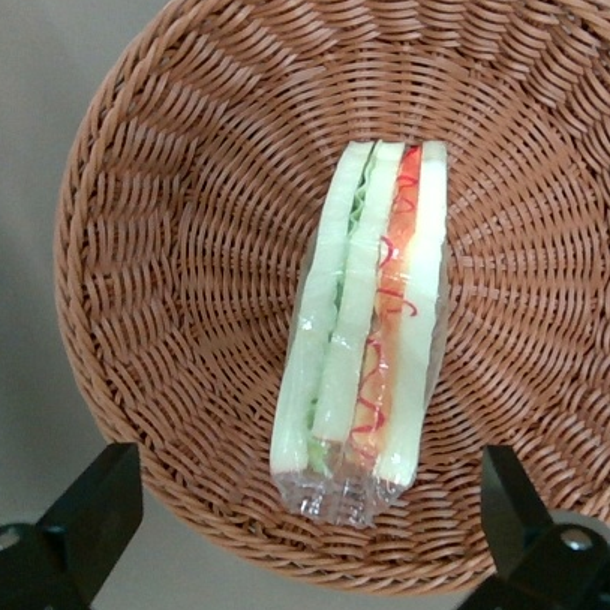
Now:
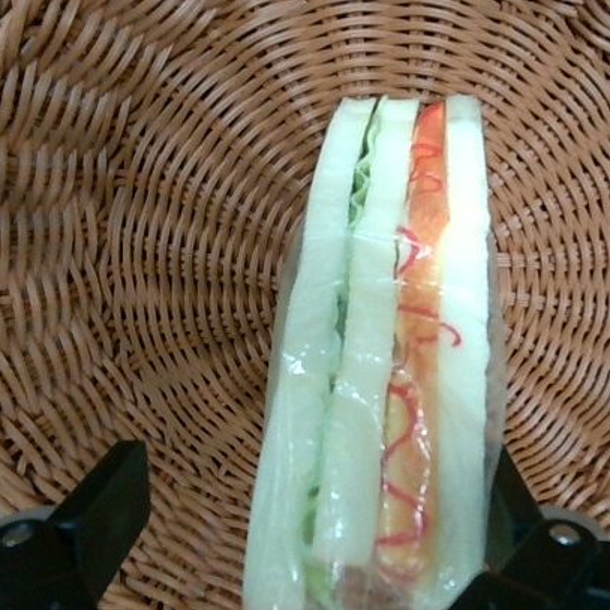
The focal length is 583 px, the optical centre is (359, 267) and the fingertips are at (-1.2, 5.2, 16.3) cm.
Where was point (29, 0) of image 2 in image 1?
[136, 78]
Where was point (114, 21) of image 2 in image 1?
[190, 87]
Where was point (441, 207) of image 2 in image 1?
[410, 223]
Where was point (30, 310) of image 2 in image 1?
[125, 290]
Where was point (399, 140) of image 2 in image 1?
[387, 173]
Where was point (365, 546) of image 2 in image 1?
[344, 431]
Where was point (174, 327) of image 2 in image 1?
[224, 306]
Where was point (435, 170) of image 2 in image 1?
[411, 196]
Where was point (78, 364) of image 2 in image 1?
[155, 331]
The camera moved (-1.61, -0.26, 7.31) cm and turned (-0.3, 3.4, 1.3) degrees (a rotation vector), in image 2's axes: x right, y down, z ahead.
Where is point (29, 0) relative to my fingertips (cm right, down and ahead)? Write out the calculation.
Match in image 1: (136, 78)
Lens distortion: small
Without the rotation = (136, 78) rotated by (0.3, -3.4, -1.3) degrees = (91, 75)
Parallax in y = 75 - 0 = 75 px
Pixels from centre = 75 - 267 = -192 px
Depth = (focal length · move down - pixels from centre · move ahead) / parallax = (583 · (-0.26) - (-192) · 7.31) / 75 = (-151.58 - (-1403.52)) / 75 = 1251.94 / 75 = 16.7 cm
Right of the camera ≈ -9.6 cm
Down from the camera ≈ -7.7 cm
Offset = (right, down, depth) - fingertips = (-9.6, -7.7, 16.7) - (-1.2, 5.2, 16.3) = (-8.4, -12.9, 0.4) cm
Between the fingers? no
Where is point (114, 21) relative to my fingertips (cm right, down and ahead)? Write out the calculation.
Match in image 1: (190, 87)
Lens distortion: small
Without the rotation = (190, 87) rotated by (0.3, -3.4, -1.3) degrees = (147, 84)
Parallax in y = 84 - 21 = 63 px
Pixels from centre = 84 - 267 = -183 px
Depth = (focal length · move down - pixels from centre · move ahead) / parallax = (583 · (-0.26) - (-183) · 7.31) / 63 = (-151.58 - (-1337.73)) / 63 = 1186.15 / 63 = 18.8 cm
Right of the camera = (x - centre x) · depth / focal length = (114 - 359) · 18.8 / 583 = -7.9 cm
Down from the camera = (y - centre y) · depth / focal length = (21 - 267) · 18.8 / 583 = -7.9 cm
Offset = (right, down, depth) - fingertips = (-7.9, -7.9, 18.8) - (-1.2, 5.2, 16.3) = (-6.7, -13.1, 2.5) cm
Between the fingers? no
